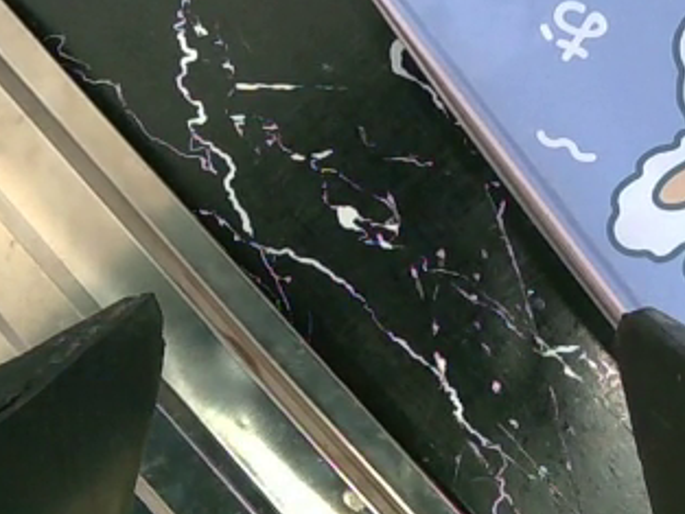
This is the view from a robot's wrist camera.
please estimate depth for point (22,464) Approximately 9.6 centimeters.
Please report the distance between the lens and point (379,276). Approximately 24.2 centimeters.
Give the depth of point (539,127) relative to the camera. Approximately 18.0 centimeters.
